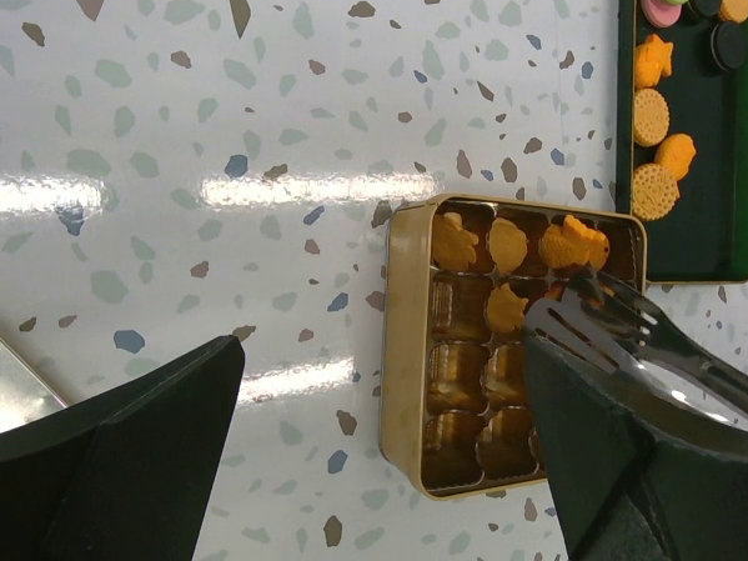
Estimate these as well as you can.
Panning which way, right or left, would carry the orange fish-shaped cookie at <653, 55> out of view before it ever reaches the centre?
left

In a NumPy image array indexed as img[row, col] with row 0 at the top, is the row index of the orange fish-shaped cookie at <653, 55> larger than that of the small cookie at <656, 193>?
no

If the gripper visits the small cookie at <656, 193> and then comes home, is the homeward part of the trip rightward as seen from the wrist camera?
no

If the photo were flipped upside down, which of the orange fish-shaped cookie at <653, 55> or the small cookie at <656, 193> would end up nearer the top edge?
the small cookie

